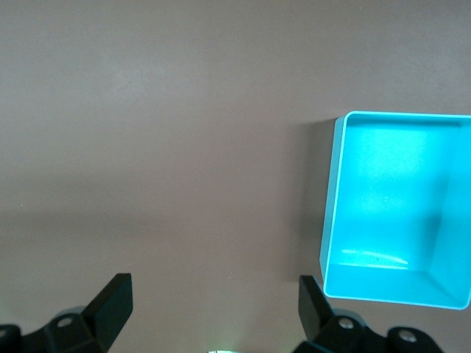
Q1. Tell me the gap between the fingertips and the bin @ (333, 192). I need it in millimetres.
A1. 362 millimetres

